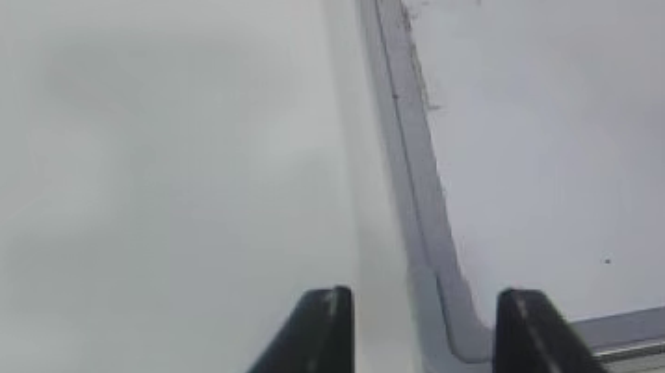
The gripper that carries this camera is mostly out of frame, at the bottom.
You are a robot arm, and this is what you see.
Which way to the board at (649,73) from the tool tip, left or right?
Right, that's it.

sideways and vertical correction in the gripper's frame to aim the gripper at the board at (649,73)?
It's 0.092 m to the right and 0.041 m down in the gripper's frame.

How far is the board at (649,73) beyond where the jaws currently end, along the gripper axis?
I'd say 0.243 m.

